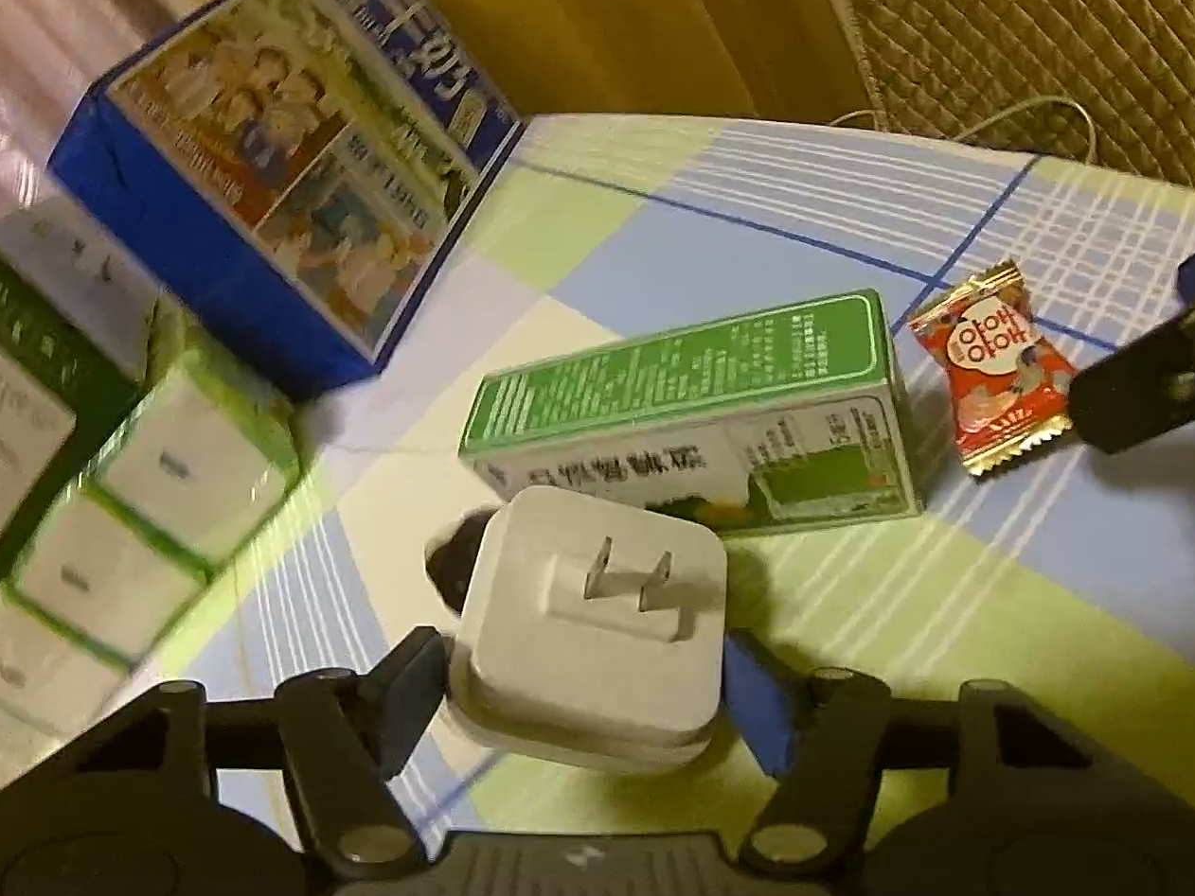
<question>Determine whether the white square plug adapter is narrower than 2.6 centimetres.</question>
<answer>No.</answer>
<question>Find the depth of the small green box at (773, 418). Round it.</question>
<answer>16 centimetres.</answer>
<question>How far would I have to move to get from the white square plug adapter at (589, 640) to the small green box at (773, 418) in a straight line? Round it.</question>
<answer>6 centimetres.</answer>
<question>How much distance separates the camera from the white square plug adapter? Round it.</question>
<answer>14 centimetres.</answer>
